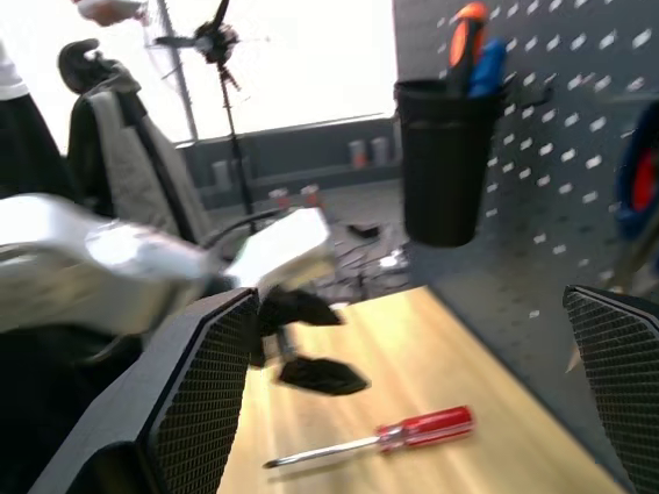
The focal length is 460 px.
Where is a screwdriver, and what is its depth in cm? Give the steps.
Position in the image: (422, 430)
Edge pixels: (264, 467), (473, 418)
Size in pixels = sqrt((473 - 264)^2 + (467 - 418)^2) = 215 px
True size: about 18.0 cm
Distance = focal length * true size / size in pixels = 460 * 18.0 / 215 = 38.5 cm
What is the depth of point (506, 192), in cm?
38.8
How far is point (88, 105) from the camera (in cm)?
126.3
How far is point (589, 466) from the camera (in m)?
0.351
